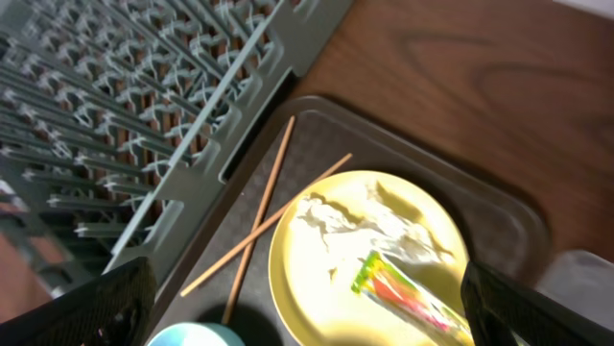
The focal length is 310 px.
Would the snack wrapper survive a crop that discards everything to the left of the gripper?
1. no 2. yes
2

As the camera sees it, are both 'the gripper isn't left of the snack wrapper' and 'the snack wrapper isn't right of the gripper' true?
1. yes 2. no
2

